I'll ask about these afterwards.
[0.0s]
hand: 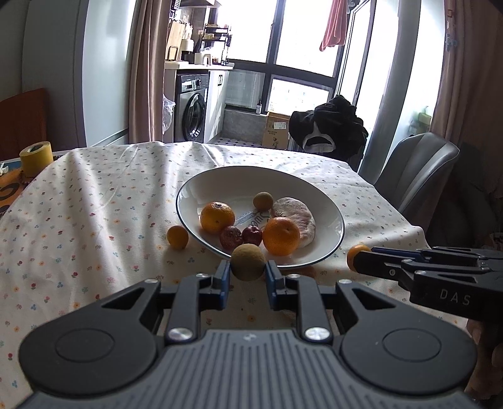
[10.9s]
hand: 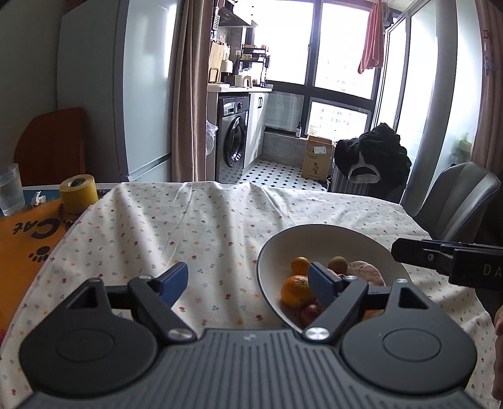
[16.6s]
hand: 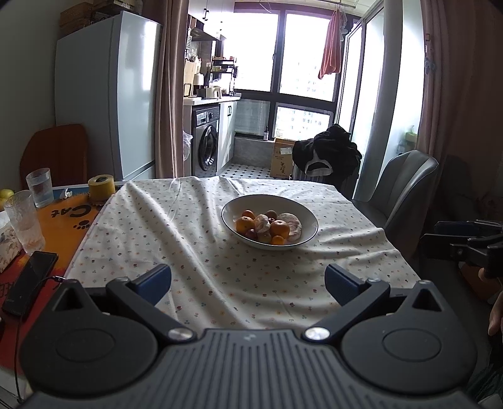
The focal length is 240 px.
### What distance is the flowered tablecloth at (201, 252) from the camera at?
Depth: 0.44 m.

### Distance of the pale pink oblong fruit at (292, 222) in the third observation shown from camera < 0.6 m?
Yes

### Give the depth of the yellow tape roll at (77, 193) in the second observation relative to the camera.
It's about 0.36 m away.

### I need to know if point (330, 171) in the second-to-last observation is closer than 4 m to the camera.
Yes

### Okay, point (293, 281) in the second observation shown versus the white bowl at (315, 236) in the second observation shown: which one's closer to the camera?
Point (293, 281) in the second observation shown is in front.

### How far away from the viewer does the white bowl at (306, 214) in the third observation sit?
0.54 m or so.

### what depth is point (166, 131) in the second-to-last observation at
About 1.07 m.

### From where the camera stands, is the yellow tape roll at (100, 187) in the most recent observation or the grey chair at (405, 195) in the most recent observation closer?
I'd say the yellow tape roll.

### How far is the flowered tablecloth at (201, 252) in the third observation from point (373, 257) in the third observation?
About 0.37 m apart.

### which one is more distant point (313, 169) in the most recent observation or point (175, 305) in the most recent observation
Probably point (313, 169) in the most recent observation.

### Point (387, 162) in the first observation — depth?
Point (387, 162) in the first observation sits about 1.16 m away.

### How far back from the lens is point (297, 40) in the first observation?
Depth: 2.18 m.

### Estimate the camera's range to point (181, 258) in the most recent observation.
I'd estimate 0.40 m.

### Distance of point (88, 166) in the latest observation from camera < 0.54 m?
No

